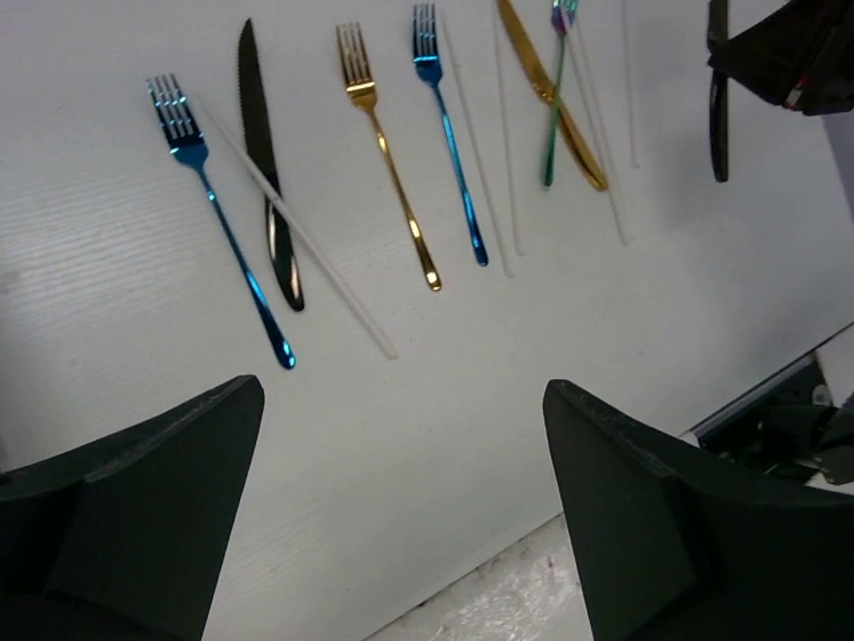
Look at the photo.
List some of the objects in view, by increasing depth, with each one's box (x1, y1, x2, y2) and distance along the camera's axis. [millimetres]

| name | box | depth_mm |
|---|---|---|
| blue fork | [147, 73, 296, 370] | 355 |
| gold fork | [336, 23, 442, 291] | 404 |
| blue fork | [412, 3, 488, 266] | 424 |
| white chopstick | [564, 15, 634, 246] | 486 |

